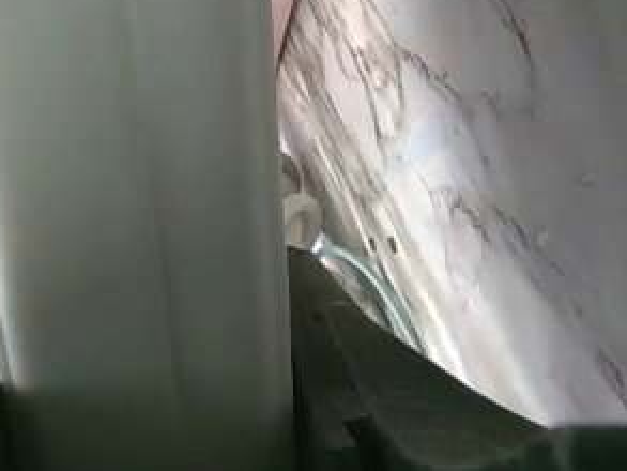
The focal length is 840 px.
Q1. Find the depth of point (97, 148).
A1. 6.9 cm from the camera.

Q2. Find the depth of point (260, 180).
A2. 7.4 cm from the camera.

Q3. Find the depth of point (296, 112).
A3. 31.7 cm from the camera.

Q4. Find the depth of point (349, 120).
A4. 25.1 cm from the camera.

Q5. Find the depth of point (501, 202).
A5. 17.0 cm from the camera.

